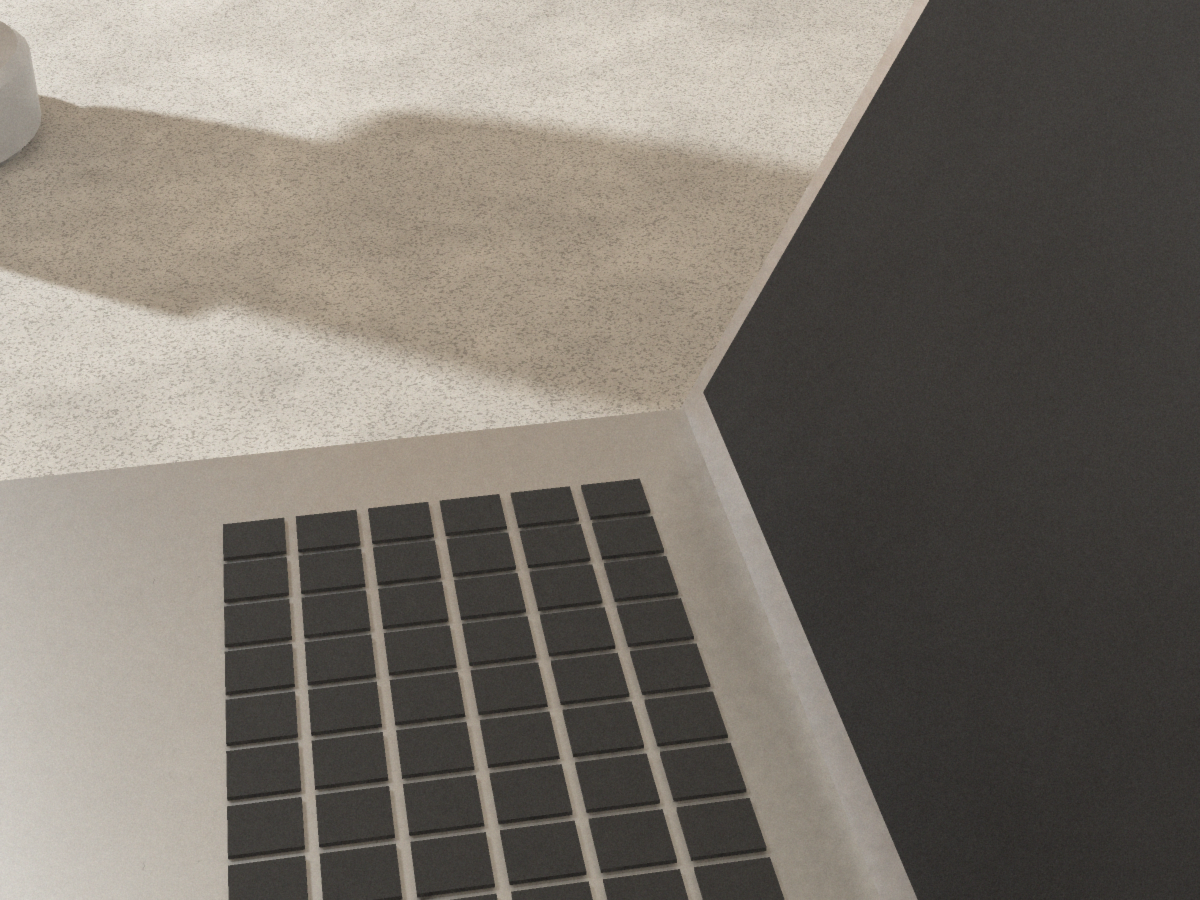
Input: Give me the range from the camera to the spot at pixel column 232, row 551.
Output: approximately 53.7 cm
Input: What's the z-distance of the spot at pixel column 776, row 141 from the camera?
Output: approximately 79.2 cm
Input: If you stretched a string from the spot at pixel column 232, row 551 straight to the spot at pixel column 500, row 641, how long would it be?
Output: approximately 8.2 cm
